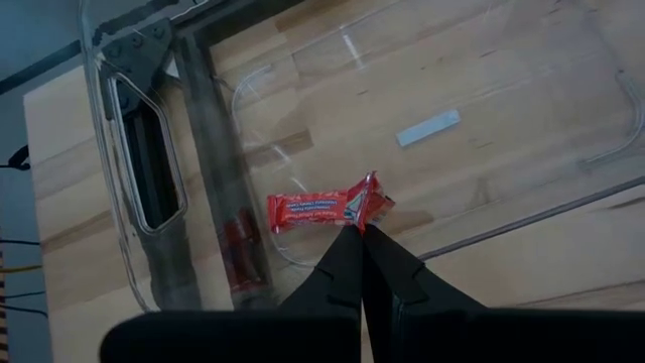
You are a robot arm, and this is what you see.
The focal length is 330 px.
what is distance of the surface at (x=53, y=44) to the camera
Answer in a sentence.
Seen from the camera, the surface at (x=53, y=44) lies at a depth of 155.4 centimetres.
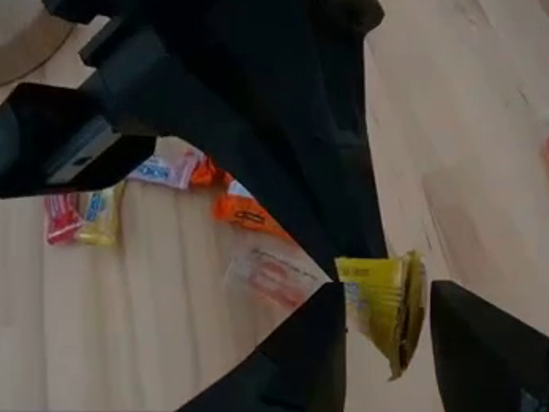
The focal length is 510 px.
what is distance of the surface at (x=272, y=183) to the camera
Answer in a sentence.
Seen from the camera, the surface at (x=272, y=183) lies at a depth of 13.1 centimetres.
